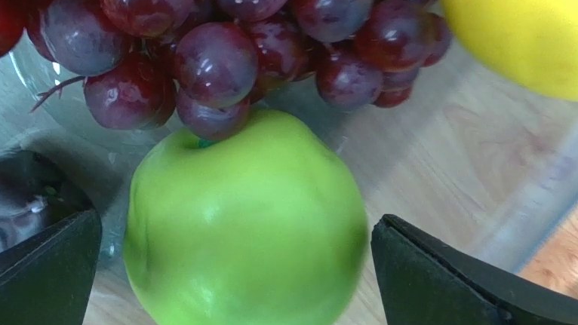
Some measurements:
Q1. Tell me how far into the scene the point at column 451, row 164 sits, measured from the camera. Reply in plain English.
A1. Close to 22.5 cm.

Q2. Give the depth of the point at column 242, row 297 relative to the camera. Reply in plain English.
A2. Roughly 12.8 cm.

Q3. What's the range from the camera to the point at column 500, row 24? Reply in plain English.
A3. 12.9 cm.

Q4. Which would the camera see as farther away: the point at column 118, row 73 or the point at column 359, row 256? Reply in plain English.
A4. The point at column 359, row 256 sits farther back.

